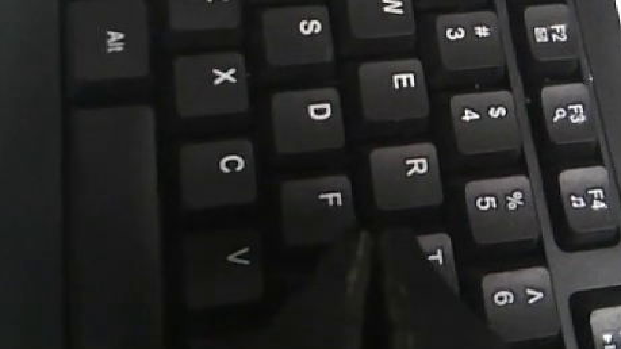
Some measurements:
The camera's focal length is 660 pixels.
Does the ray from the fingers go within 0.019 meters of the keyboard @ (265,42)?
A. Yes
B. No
B. No
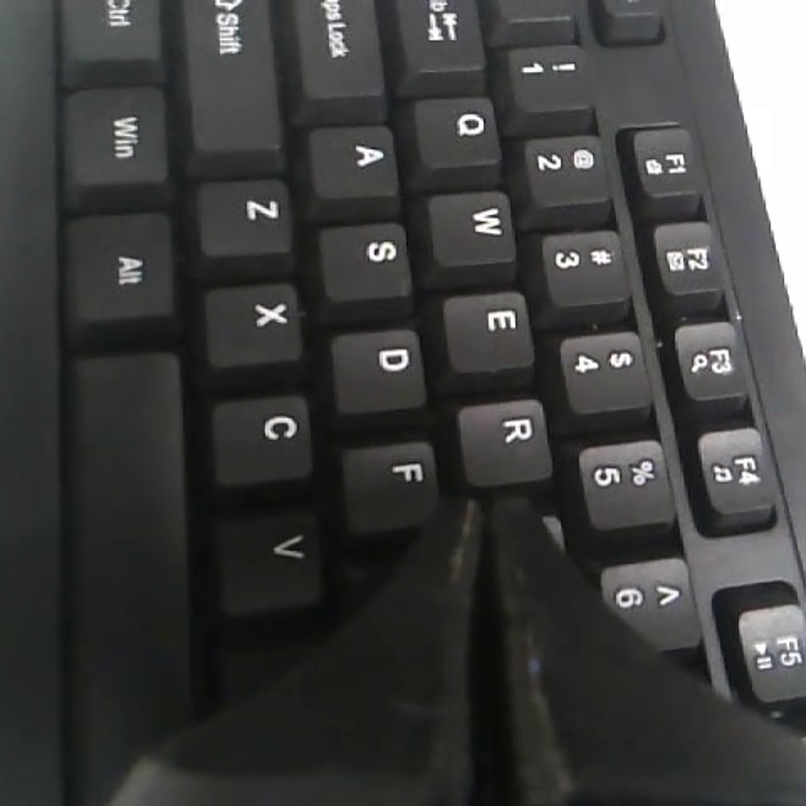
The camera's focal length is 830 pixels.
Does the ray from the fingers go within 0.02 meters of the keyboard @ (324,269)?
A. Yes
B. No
B. No
